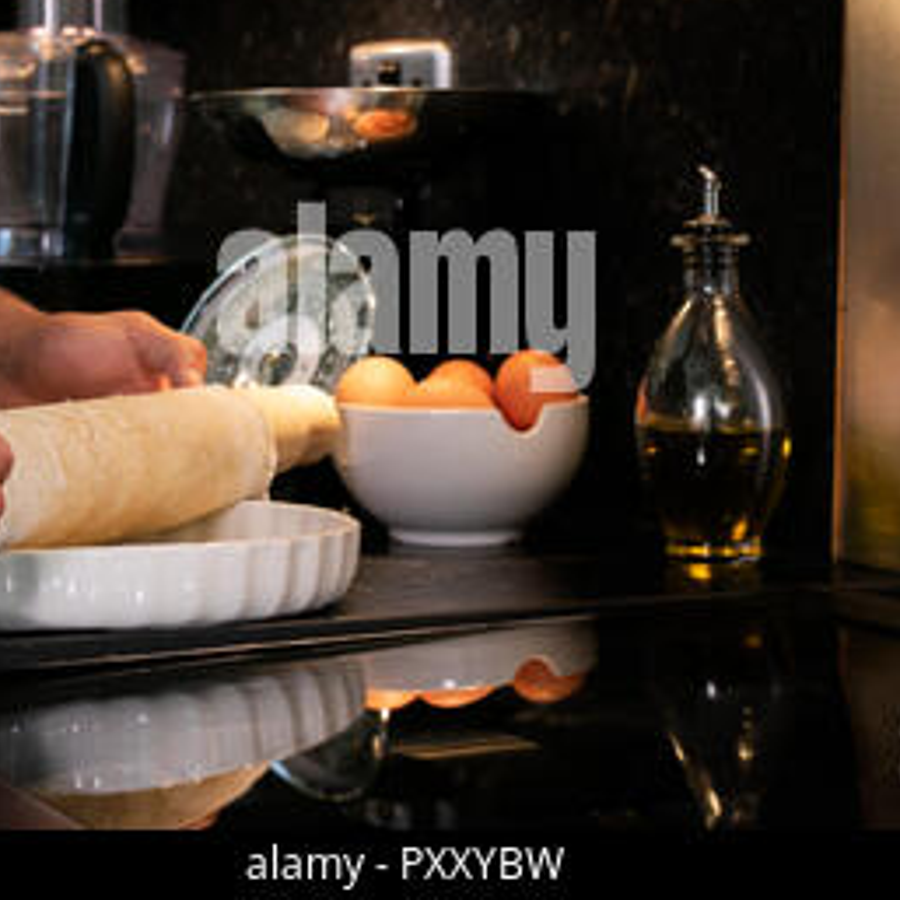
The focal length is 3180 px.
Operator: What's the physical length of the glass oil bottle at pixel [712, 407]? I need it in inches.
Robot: About 9.0 in
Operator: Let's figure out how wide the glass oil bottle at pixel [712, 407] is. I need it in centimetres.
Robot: About 8.4 cm
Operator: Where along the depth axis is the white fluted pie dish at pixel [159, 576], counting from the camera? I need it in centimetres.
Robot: About 161.2 cm
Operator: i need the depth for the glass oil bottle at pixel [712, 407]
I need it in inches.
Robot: About 72.6 in
